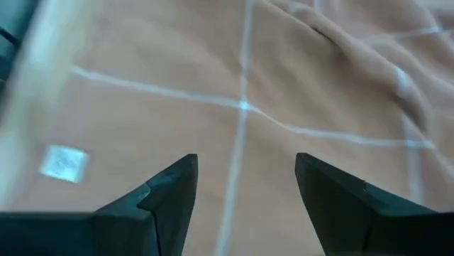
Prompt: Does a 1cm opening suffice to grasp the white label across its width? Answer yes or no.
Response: no

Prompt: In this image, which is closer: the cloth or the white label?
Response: the white label

